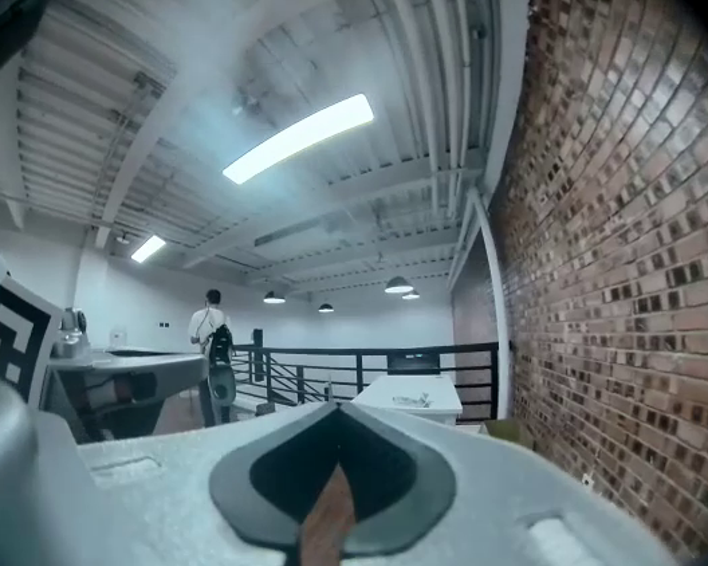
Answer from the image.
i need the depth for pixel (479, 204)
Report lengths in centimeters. roughly 181.2 centimeters
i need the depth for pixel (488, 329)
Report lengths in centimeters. roughly 245.2 centimeters
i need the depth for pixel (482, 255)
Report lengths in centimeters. roughly 254.3 centimeters
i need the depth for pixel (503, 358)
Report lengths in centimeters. roughly 148.7 centimeters
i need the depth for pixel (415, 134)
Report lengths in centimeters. roughly 178.4 centimeters
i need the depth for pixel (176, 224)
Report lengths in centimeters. roughly 266.9 centimeters
